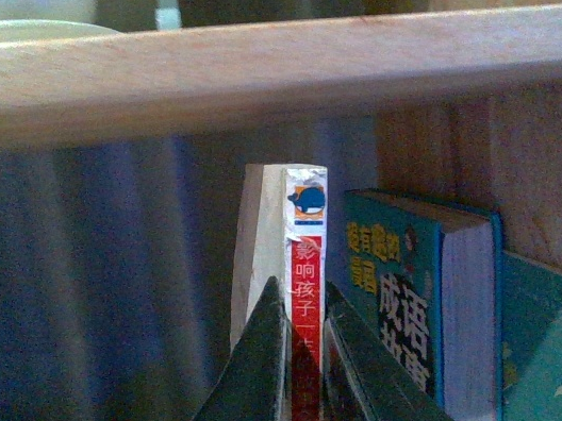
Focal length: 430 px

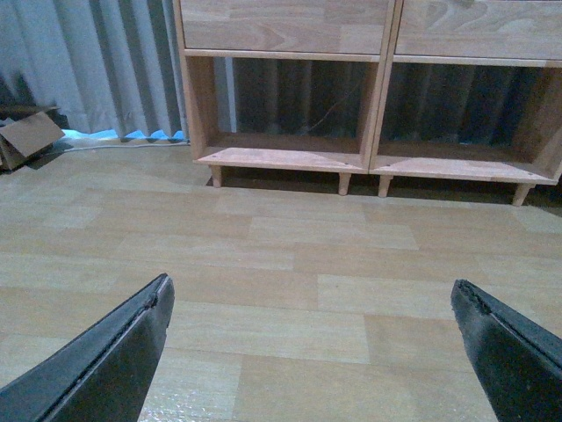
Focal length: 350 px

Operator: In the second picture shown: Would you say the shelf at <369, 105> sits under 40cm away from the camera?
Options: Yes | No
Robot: No
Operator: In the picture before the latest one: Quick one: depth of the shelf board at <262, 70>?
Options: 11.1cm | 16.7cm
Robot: 11.1cm
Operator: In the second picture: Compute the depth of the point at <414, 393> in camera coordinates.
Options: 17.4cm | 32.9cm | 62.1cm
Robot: 62.1cm
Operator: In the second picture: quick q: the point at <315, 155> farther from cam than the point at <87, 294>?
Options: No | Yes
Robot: Yes
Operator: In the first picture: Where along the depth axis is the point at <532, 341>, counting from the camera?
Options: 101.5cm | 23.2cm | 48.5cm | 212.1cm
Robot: 23.2cm
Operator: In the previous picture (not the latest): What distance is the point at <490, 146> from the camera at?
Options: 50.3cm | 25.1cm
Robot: 25.1cm
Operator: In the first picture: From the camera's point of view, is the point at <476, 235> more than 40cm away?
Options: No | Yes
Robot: No
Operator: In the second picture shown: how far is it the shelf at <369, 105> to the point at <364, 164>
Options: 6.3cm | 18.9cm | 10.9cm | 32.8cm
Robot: 18.9cm
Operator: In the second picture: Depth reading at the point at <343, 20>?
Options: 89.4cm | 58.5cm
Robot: 89.4cm
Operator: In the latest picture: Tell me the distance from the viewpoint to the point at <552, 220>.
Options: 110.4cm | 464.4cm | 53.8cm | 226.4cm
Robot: 110.4cm
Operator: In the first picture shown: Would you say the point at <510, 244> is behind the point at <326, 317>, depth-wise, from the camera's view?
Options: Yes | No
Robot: Yes
